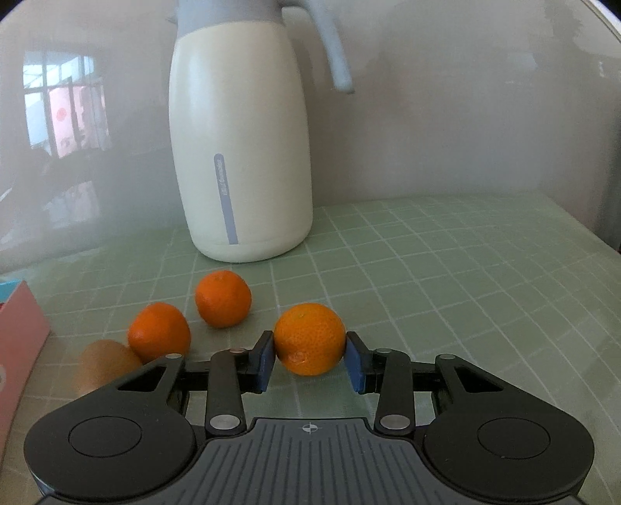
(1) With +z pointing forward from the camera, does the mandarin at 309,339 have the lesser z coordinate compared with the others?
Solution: yes
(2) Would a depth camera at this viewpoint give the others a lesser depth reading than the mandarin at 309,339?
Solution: no
